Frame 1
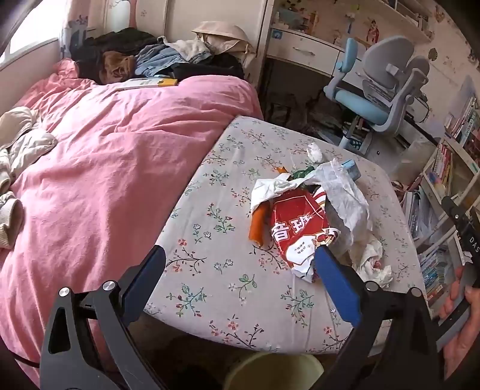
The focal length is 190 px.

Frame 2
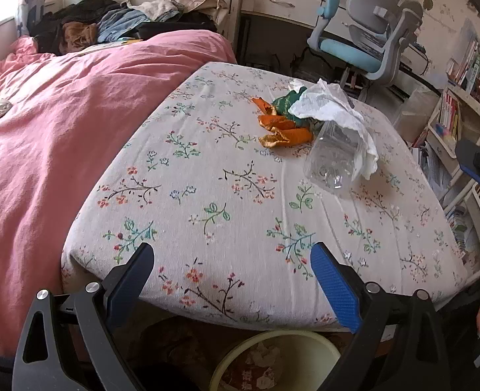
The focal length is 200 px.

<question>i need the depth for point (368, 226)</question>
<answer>~18.1 cm.</answer>
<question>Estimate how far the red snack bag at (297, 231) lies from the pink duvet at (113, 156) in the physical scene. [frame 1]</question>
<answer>~28.5 cm.</answer>
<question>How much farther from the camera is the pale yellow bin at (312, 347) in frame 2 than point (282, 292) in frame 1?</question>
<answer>8.1 cm.</answer>
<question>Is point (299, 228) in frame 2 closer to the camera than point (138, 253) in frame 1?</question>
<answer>Yes.</answer>
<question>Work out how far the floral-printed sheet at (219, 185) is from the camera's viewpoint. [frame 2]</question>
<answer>~18.4 cm.</answer>
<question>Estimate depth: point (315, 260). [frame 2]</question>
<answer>~11.0 cm.</answer>
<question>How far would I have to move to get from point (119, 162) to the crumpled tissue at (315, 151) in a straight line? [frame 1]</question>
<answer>~39.6 cm.</answer>
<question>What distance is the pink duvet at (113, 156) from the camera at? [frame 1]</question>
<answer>~23.4 cm.</answer>
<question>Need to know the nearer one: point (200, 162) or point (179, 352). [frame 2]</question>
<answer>Point (200, 162).</answer>
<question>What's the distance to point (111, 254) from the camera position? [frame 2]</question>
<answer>~12.2 cm.</answer>
